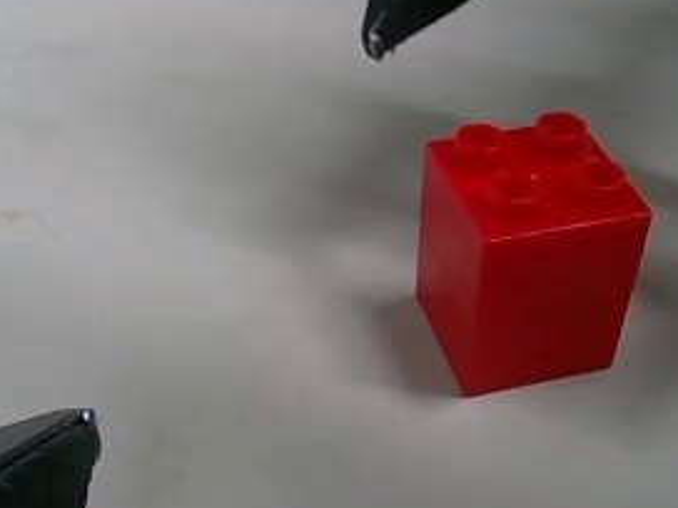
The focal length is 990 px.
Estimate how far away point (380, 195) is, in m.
0.23
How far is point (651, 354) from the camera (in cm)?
19.9
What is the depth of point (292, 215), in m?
0.23
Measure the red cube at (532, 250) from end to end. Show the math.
Actual size ≈ 4.6 cm
Edge pixels: (516, 131), (550, 377)
Size in pixels = √((550 − 516)² + (377 − 131)²) = 248 px
